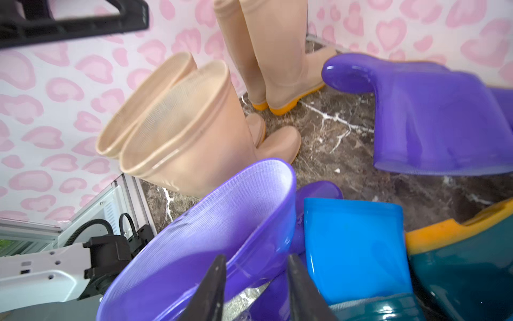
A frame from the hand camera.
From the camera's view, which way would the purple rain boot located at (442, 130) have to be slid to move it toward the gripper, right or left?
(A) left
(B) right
A
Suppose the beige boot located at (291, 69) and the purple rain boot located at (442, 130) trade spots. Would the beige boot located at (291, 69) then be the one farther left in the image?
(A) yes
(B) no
B
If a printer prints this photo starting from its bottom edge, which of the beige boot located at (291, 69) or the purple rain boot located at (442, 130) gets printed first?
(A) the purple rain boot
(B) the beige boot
A
